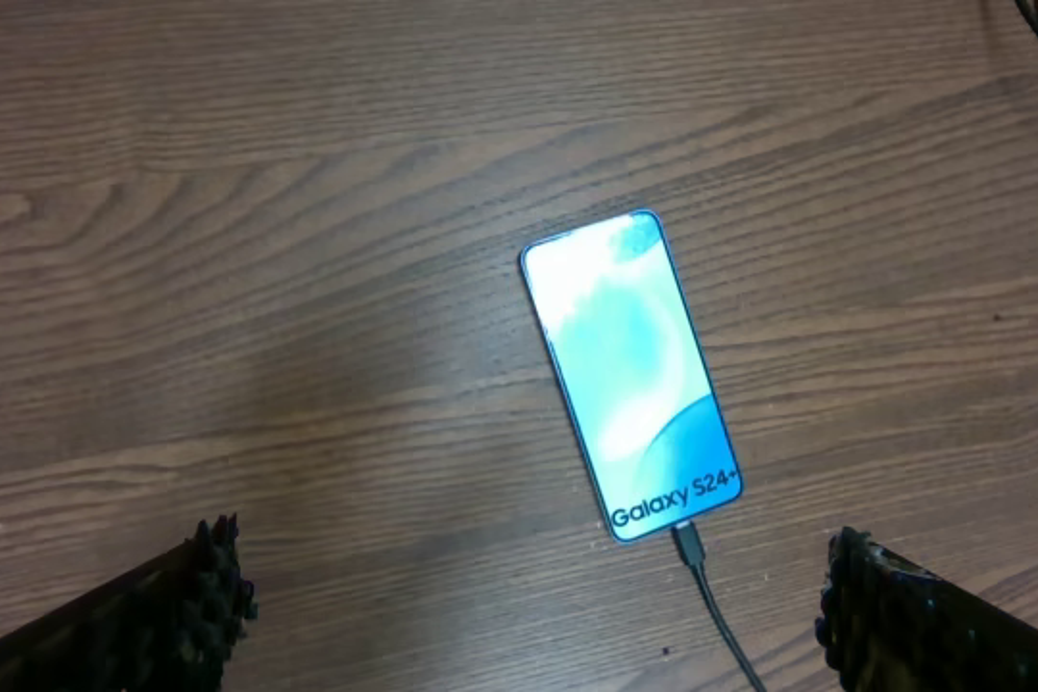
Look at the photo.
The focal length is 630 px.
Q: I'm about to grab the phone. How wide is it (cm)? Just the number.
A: 7.3
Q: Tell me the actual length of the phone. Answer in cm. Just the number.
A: 15.7
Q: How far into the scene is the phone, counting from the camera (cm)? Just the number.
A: 31.6
